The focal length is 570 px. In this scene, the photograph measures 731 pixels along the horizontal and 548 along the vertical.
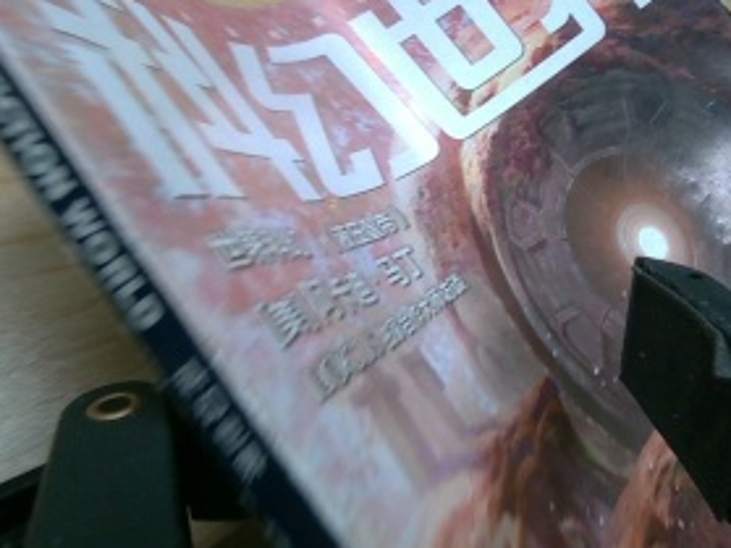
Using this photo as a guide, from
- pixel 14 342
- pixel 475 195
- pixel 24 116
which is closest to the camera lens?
pixel 24 116

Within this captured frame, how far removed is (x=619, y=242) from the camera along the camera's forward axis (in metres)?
0.131

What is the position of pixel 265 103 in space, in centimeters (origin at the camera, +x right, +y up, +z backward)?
(-2.0, 3.4, -11.4)

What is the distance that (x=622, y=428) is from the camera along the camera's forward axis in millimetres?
99

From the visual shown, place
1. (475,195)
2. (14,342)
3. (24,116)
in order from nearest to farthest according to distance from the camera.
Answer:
(24,116), (14,342), (475,195)

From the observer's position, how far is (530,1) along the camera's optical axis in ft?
0.475

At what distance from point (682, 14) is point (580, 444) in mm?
118

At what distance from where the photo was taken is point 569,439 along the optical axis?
9.5cm

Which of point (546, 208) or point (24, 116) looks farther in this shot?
point (546, 208)

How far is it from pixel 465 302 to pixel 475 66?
7.1 centimetres

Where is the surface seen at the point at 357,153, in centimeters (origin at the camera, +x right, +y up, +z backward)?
(-0.1, 2.3, -10.9)

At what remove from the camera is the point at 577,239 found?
0.419 feet

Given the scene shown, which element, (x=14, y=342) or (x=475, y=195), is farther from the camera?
(x=475, y=195)

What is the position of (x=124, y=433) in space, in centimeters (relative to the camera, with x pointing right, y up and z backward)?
(-2.6, -1.8, -6.5)

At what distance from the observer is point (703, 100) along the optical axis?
0.138 metres

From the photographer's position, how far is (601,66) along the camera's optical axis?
142 mm

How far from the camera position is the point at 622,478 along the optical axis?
0.315 ft

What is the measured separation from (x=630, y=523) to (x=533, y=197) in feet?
0.234

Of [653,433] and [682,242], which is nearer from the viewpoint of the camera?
[653,433]

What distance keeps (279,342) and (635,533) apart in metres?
0.071

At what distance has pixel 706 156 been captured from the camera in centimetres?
13.6

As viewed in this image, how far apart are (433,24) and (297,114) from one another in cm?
4.9

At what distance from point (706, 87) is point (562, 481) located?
110mm
